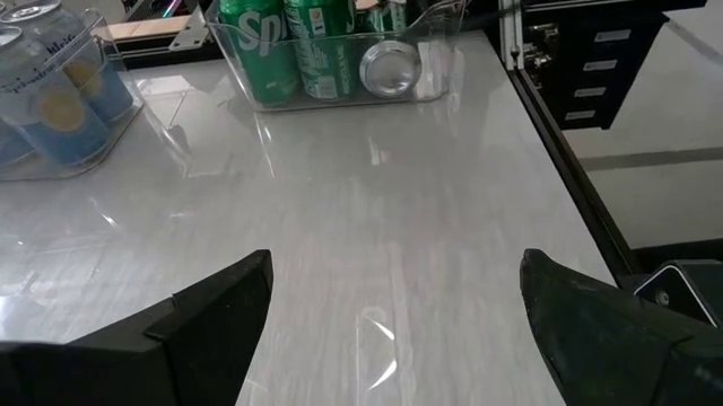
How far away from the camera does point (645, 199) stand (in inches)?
51.81

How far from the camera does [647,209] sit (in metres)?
1.29

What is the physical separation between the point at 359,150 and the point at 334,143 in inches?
1.14

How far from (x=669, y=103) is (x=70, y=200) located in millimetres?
2158

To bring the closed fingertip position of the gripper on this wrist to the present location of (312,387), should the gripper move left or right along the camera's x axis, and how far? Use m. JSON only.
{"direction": "left", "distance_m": 0.042}

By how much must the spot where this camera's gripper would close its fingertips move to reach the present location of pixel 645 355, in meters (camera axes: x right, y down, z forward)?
(0.039, 0.007, -0.046)

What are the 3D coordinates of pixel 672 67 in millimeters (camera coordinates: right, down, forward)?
(1545, -700, 1812)

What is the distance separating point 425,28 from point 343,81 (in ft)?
0.31

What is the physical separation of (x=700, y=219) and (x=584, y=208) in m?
1.36

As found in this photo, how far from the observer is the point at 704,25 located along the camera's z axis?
2.04m

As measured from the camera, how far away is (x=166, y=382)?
6.0 cm

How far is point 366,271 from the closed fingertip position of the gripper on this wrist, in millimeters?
166

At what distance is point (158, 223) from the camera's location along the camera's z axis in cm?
32.6

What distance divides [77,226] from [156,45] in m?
0.34

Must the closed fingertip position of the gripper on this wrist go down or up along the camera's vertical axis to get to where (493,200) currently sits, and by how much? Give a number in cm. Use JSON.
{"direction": "up", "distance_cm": 2.4}

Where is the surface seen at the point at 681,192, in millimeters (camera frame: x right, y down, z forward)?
(1161, -53, 1322)

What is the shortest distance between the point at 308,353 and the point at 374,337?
44 millimetres

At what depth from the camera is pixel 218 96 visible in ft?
1.50

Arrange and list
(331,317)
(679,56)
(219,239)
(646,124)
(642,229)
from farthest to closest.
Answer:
(679,56)
(646,124)
(642,229)
(219,239)
(331,317)

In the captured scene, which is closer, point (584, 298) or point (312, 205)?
point (584, 298)

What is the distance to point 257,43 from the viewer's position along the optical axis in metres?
0.35

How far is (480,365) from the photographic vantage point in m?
0.22

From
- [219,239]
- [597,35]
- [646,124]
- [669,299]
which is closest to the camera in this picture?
[669,299]

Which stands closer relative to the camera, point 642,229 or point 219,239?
point 219,239

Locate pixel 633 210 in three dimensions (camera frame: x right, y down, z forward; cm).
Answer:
(96.0, 1.3, 129.2)

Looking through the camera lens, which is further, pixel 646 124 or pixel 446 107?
pixel 646 124

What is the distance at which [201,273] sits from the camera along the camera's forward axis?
287 mm
